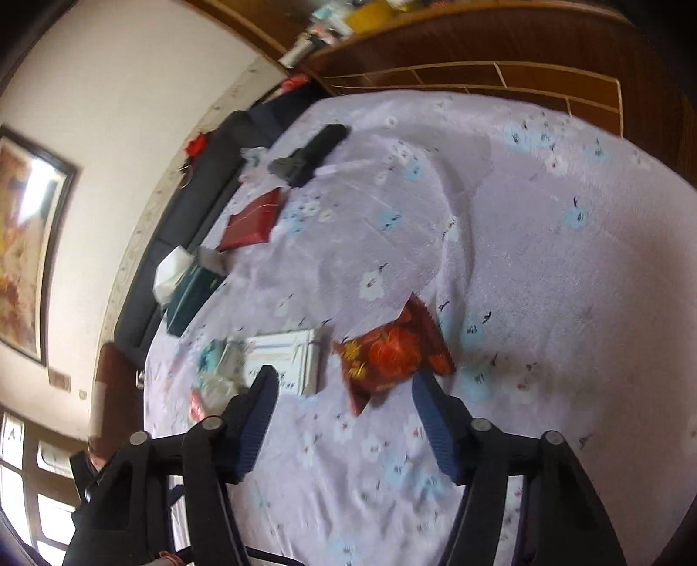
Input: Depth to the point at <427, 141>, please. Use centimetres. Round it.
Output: Its depth is about 21 cm.
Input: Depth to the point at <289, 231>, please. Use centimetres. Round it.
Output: Its depth is about 31 cm.
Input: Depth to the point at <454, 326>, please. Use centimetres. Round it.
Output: Its depth is about 15 cm.
